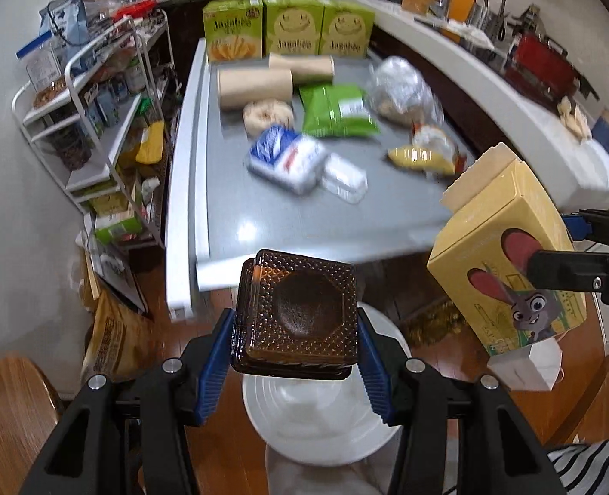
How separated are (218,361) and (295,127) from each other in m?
0.275

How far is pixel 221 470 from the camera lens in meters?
0.608

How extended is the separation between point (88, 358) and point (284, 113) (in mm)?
684

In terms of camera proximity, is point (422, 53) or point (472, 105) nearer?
point (472, 105)

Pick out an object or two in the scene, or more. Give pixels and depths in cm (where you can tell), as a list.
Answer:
- white wire rack [121, 135]
- white counter [444, 54]: 26.4 cm
- wooden floor [217, 458]: 62.8 cm
- grey table [278, 226]: 22.2 cm

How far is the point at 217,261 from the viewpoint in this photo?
7.72 inches

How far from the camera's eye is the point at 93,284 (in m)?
0.519

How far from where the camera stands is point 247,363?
0.296 ft

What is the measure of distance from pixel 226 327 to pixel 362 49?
55.5 cm

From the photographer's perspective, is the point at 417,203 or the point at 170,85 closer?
the point at 417,203

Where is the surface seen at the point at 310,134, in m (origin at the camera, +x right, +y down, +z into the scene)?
(0.007, -0.125, 0.274)

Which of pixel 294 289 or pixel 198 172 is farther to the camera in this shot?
pixel 198 172

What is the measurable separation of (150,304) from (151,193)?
40.7 cm

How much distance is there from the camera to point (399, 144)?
0.965ft

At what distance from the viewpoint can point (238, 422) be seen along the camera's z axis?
70.2cm

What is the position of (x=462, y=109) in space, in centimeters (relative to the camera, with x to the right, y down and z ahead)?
(22.8, -19.7, 29.2)

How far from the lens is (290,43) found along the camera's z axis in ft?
1.258

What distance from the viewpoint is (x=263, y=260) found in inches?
4.17
